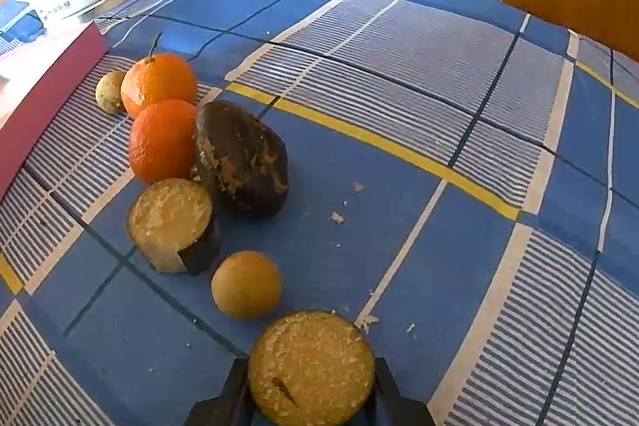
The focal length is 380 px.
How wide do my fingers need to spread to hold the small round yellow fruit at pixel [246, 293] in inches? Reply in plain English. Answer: Somewhere near 0.9 inches.
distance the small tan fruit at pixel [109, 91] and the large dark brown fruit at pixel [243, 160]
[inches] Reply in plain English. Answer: Just about 4.9 inches.
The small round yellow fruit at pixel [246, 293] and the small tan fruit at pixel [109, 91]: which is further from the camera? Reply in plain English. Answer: The small tan fruit, I'd say.
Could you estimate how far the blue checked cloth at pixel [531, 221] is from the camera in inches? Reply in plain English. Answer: Approximately 5.5 inches.
